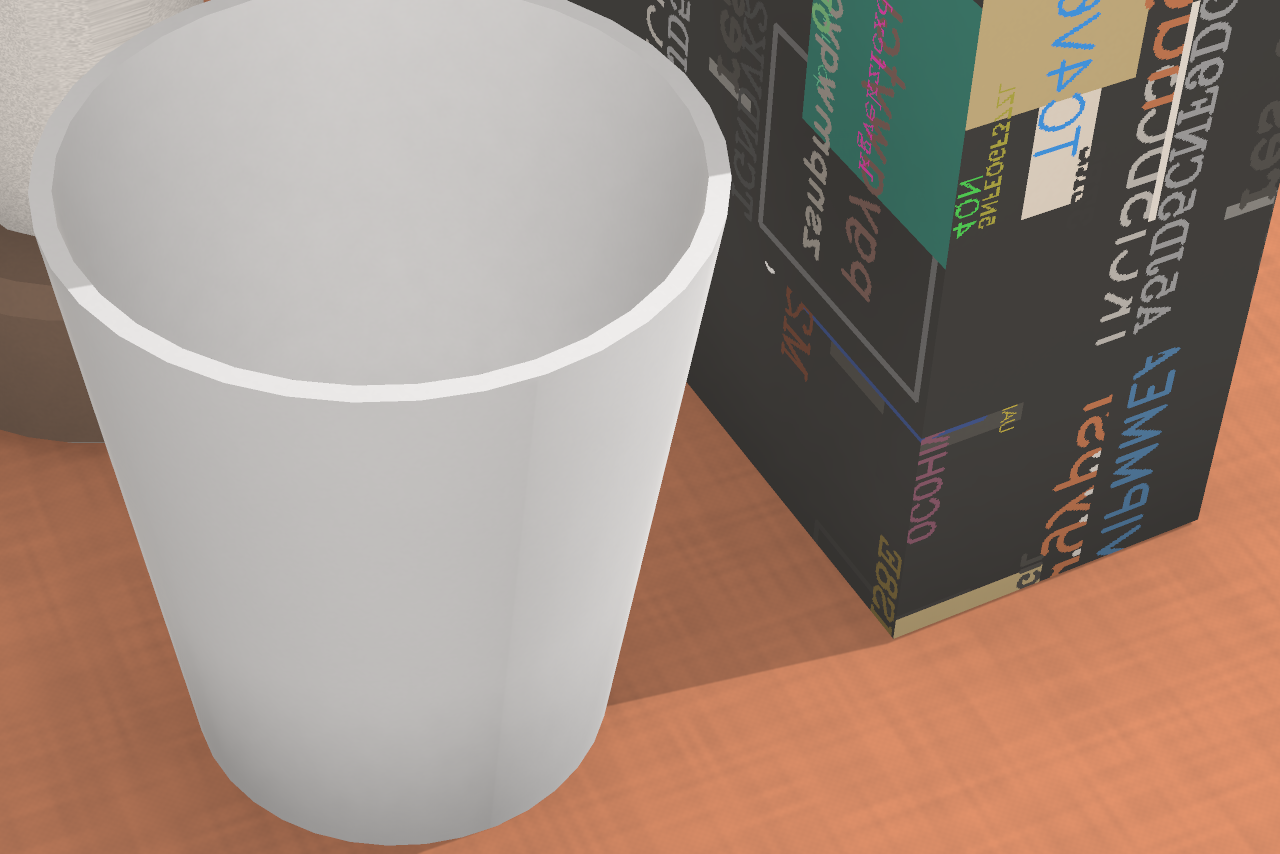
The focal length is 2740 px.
**Given point (933, 636) and point (357, 591), return the one closer to the camera. Answer in a sentence.**
Weighing point (933, 636) against point (357, 591) for camera distance, the nearer is point (357, 591).

**If you measured straight from point (455, 707) to the cup at (387, 245) with a ruler, what would you get? Answer in a sentence.**
The straight-line distance between point (455, 707) and the cup at (387, 245) is 77 mm.

**What's the length of the vector from point (1095, 541) to point (357, 591)? Answer in a sentence.**
As the crow flies, point (1095, 541) to point (357, 591) is 145 mm.

**Estimate the distance between the camera and the cup at (387, 245). Answer in a sentence.**
The estimated depth of the cup at (387, 245) from the camera is 415 mm.

**How far off is point (43, 785) from whoever took this picture? Answer in a sentence.**
The camera is separated from point (43, 785) by 412 mm.

**What's the straight distance from point (1207, 90) over to point (43, 785)? Answer in a sentence.**
Point (43, 785) lies at a distance from point (1207, 90) of about 199 mm.

